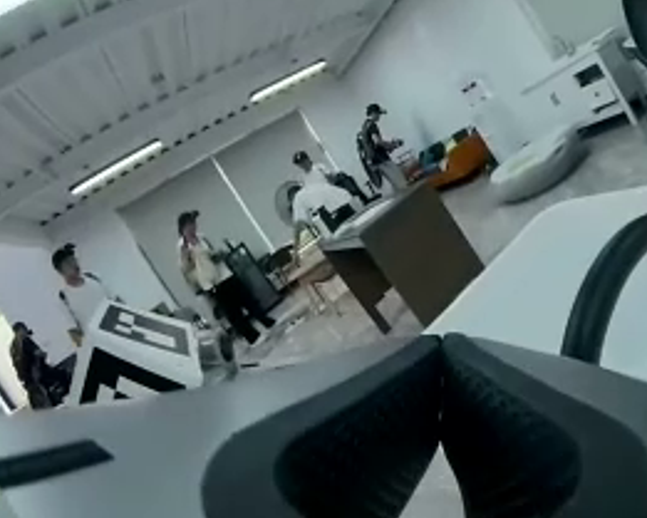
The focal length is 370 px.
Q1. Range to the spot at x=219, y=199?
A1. 513.9 centimeters

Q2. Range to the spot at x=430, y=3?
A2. 367.5 centimeters

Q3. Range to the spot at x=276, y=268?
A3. 546.6 centimeters

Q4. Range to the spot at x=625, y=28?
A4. 218.6 centimeters

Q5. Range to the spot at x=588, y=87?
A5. 241.3 centimeters

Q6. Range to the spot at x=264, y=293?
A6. 544.2 centimeters

